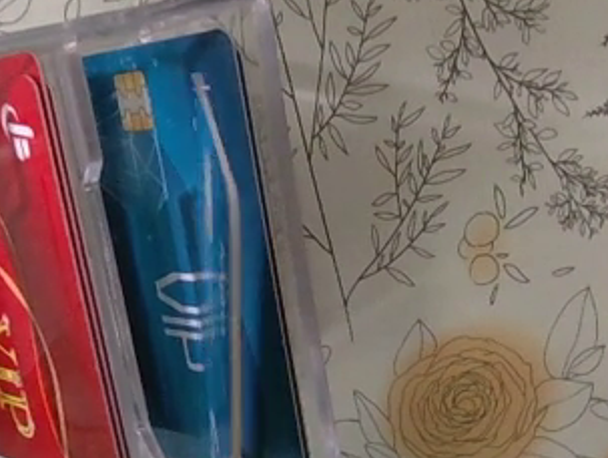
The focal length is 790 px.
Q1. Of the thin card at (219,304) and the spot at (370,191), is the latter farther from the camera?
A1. Yep

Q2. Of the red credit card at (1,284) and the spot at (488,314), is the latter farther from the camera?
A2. Yep

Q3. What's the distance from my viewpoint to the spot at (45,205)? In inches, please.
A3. 5.6 in

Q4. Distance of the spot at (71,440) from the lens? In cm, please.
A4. 15.9 cm

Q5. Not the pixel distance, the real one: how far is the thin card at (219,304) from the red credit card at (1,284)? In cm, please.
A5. 4.9 cm

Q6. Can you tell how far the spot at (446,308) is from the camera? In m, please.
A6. 0.209 m

